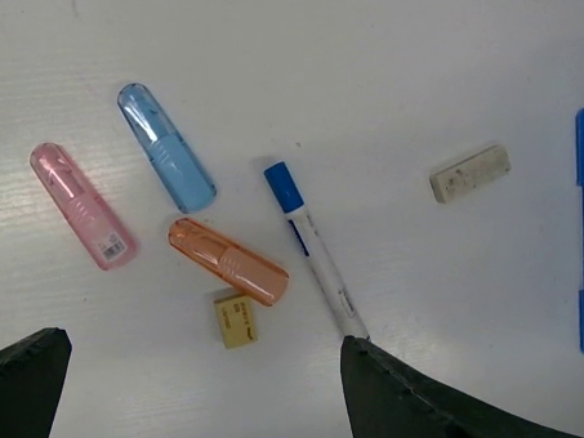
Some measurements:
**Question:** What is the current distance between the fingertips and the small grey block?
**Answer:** Around 29.3 cm.

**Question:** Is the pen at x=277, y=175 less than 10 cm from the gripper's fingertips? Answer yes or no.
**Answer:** No.

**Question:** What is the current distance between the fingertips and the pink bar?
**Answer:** Around 18.2 cm.

